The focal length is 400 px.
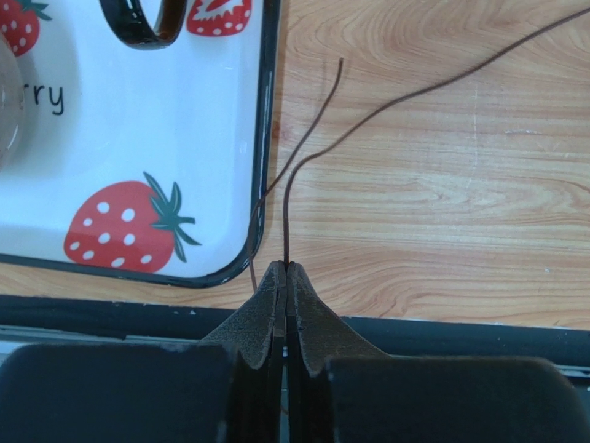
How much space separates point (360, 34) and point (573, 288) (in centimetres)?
19.3

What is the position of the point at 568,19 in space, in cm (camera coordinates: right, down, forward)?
(13.6, -10.0, 19.9)

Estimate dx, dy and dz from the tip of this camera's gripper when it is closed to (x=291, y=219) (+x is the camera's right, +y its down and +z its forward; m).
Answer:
(0.001, -0.021, 0.093)

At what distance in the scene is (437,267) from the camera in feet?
0.794

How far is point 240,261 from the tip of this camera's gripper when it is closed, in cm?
9.4

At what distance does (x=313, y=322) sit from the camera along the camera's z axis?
0.089 m

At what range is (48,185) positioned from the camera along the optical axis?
246 millimetres

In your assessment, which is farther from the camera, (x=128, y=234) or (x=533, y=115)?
(x=128, y=234)

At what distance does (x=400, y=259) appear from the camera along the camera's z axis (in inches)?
9.56

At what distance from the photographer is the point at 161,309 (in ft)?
0.888

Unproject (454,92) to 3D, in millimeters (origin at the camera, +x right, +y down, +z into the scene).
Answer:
(85, -69, 214)

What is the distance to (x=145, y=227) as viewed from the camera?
24.7cm

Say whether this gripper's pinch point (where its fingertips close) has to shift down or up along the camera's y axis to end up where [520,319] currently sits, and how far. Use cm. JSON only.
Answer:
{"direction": "down", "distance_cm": 4.0}

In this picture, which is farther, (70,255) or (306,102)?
(70,255)

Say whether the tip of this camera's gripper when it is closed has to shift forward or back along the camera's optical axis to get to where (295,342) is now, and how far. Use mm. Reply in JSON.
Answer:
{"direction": "back", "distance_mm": 72}

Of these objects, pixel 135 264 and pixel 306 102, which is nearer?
pixel 306 102

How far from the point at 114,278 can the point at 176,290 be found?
42 mm

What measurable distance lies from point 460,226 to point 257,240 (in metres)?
0.119

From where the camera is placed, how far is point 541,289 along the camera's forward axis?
24.0cm

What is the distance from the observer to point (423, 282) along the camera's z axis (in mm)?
246

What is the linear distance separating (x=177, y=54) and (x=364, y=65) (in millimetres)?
102

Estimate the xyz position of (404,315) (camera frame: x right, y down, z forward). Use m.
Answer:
(0.069, 0.059, 0.253)

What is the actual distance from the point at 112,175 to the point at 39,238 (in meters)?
0.068

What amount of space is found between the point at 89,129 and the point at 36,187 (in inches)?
2.13

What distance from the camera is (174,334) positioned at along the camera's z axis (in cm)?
27.6
